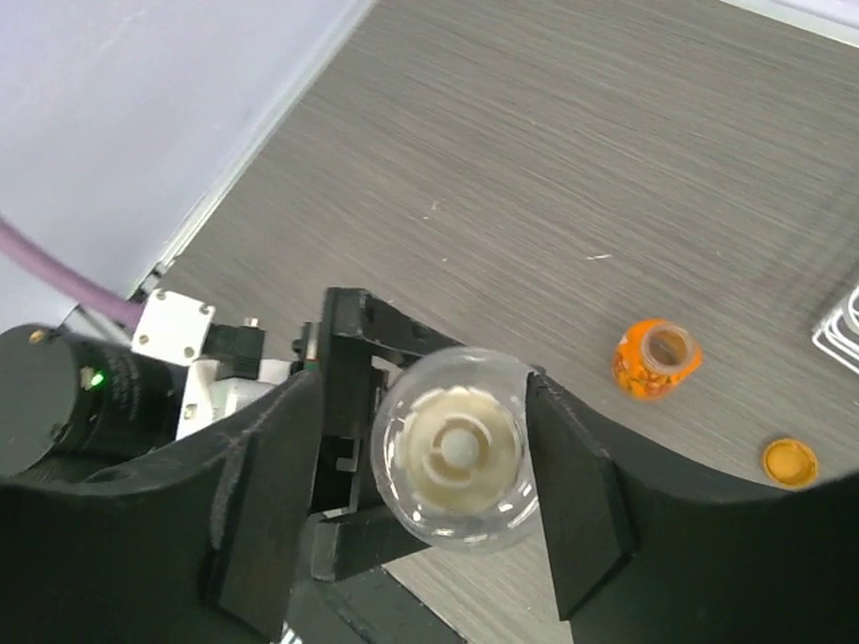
**Question:** Hey, the gripper's getting a bit close to the orange bottle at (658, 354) — which way should it scoot sideways to line up?
**Answer:** right

**Question:** In image terms, is the needed movement of the orange cap at (788, 459) to the left or to the right to align it with the gripper?
**Answer:** left

**Question:** Which direction in the image, down or up, should the orange cap at (788, 459) be moved toward the orange bottle?
**Answer:** up

